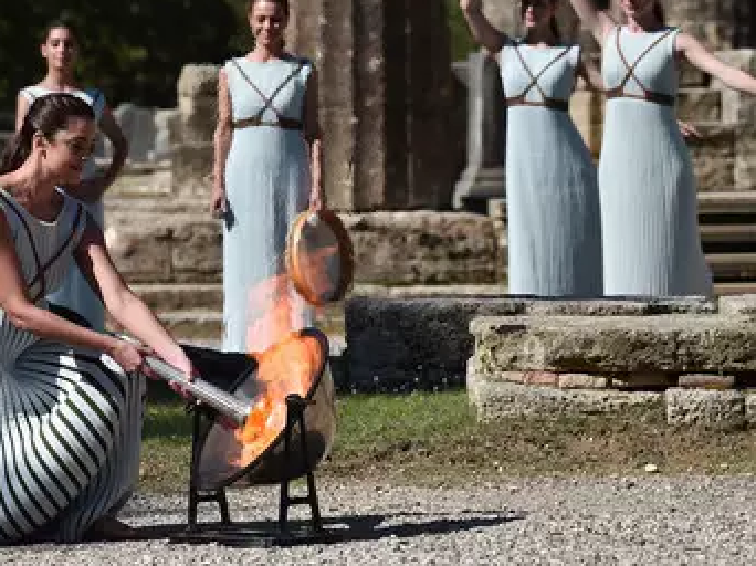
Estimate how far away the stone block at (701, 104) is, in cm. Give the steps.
Opposite edges: (677, 105), (721, 105)
True size: about 32.7 cm
Size in pixels = 721 - 677 = 44 px
Focal length: about 3190 px
Distance from the camera = focal length * true size / size in pixels = 3190 * 32.7 / 44 = 2370.8 cm
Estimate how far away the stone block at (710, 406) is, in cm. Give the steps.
Opposite edges: (665, 407), (745, 409)
True size: about 28.1 cm
Size in pixels = sqrt((745 - 665)^2 + (409 - 407)^2) = 80 px
Distance from the camera = focal length * true size / size in pixels = 3190 * 28.1 / 80 = 1120.5 cm
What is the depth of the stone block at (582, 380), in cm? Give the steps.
Opposite edges: (557, 380), (608, 380)
True size: about 18.1 cm
Size in pixels = 608 - 557 = 51 px
Distance from the camera = focal length * true size / size in pixels = 3190 * 18.1 / 51 = 1132.1 cm
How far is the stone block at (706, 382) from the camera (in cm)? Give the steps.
Opposite edges: (677, 380), (735, 383)
True size: about 20.6 cm
Size in pixels = sqrt((735 - 677)^2 + (383 - 380)^2) = 58 px
Distance from the camera = focal length * true size / size in pixels = 3190 * 20.6 / 58 = 1133.0 cm
